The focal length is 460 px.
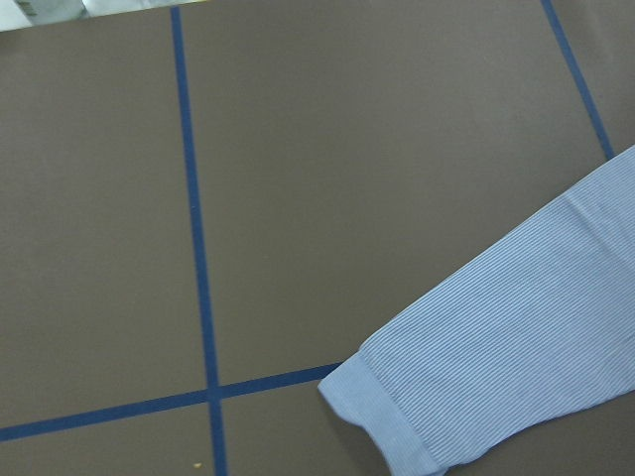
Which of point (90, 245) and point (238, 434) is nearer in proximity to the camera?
point (238, 434)

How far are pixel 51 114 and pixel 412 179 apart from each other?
1.179ft

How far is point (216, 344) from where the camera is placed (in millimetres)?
391

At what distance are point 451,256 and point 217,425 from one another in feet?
0.811

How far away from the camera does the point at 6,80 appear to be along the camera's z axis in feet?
1.524

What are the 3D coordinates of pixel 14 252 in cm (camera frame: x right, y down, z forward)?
(-27.2, 1.0, 41.2)

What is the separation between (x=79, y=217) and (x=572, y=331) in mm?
451

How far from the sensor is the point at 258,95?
0.463m

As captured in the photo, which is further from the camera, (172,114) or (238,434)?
(172,114)

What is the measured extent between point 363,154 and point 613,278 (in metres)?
0.252

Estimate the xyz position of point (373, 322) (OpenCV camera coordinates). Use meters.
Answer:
(0.048, 0.071, 0.399)

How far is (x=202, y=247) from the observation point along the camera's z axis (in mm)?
416

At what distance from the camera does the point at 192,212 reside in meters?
0.426

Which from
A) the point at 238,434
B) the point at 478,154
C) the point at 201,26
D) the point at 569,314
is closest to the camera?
the point at 238,434

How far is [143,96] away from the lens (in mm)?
461

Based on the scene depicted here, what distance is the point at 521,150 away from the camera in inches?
17.69

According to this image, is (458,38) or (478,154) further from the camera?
(458,38)

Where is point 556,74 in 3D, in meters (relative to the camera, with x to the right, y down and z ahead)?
(0.246, -0.171, 0.475)

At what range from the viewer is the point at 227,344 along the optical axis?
0.391 metres

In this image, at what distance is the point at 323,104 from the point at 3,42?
1.124 ft

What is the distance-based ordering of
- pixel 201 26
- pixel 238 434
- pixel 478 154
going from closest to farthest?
pixel 238 434, pixel 478 154, pixel 201 26

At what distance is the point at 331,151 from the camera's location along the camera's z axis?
44.6 cm

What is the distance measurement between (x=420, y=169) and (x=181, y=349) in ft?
0.893
